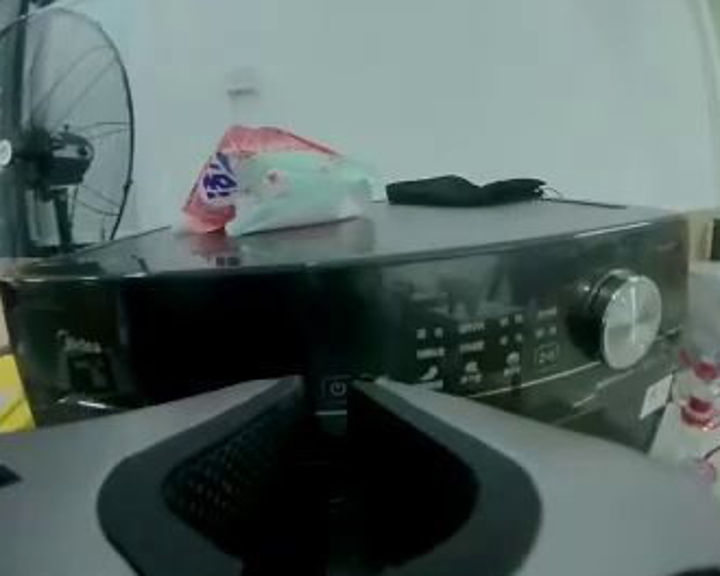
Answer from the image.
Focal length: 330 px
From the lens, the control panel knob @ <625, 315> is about 8.0 in away.
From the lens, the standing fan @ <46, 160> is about 24.5 in away.
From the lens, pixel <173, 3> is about 29.0 in away.
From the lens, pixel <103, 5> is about 37.5 in away.
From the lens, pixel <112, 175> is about 41.3 in away.
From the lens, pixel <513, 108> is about 36.8 in away.
